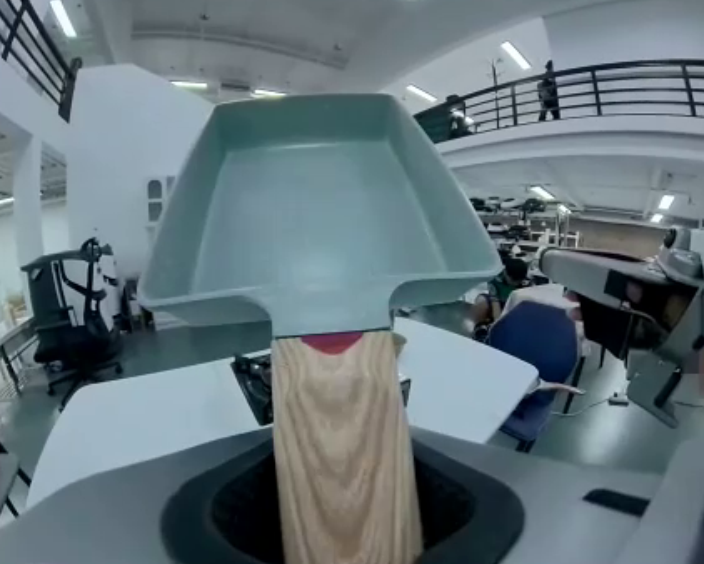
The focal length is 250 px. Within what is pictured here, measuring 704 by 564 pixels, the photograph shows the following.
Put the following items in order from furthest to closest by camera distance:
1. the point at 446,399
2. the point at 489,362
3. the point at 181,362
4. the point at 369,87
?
the point at 369,87 → the point at 181,362 → the point at 489,362 → the point at 446,399

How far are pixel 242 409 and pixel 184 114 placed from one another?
150.51 inches

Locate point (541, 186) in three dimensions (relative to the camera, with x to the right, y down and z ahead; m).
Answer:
(3.707, -1.911, 4.201)

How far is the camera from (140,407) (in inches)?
15.55

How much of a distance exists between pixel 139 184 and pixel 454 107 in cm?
515.8

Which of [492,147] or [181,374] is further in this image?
[492,147]

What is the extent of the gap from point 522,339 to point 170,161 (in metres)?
3.956

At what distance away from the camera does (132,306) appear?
2.301m

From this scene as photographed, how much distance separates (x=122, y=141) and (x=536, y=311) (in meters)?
4.356

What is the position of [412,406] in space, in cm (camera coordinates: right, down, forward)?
(13.5, 26.7, 50.1)

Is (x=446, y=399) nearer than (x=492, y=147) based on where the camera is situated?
Yes

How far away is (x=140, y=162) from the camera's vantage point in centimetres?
239.8

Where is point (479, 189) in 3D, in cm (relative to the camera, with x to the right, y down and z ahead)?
(252.8, -184.8, 461.3)

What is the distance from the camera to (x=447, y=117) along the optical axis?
408.8 cm

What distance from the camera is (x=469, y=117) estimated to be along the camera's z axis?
4.049 m

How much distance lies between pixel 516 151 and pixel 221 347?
14.952ft

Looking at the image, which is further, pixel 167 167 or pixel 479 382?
pixel 167 167

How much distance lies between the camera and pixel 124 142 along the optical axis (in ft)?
7.306

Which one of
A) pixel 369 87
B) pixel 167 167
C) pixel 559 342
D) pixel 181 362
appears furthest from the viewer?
pixel 369 87

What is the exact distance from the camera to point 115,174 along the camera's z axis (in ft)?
7.349

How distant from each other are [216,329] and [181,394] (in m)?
2.570

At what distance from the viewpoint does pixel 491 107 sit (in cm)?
379.9

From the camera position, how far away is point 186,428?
0.373 meters
